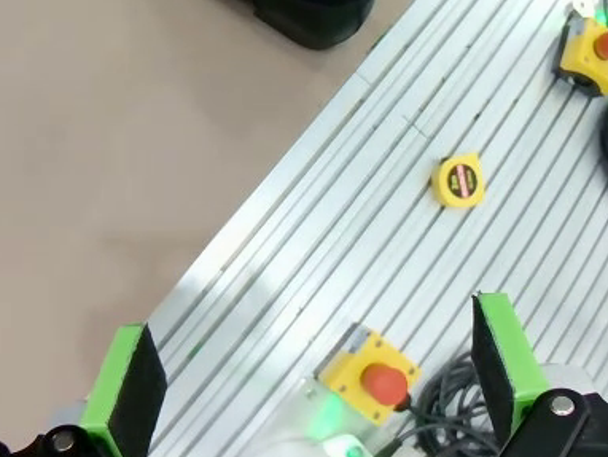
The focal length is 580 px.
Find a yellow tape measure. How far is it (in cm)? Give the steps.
Location: (459, 180)
Endpoints: (452, 157), (461, 207)
Span in pixels = √((461 - 452)² + (207 - 157)²) = 51 px
Physical span ≈ 5.7 cm
Depth = focal length × physical span / span in pixels = 580 × 5.7 / 51 = 64.8 cm
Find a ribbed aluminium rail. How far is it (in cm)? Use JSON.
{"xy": [463, 88], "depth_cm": 67.6}
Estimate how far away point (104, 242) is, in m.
0.422
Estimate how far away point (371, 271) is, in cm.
62.2
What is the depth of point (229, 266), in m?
0.585
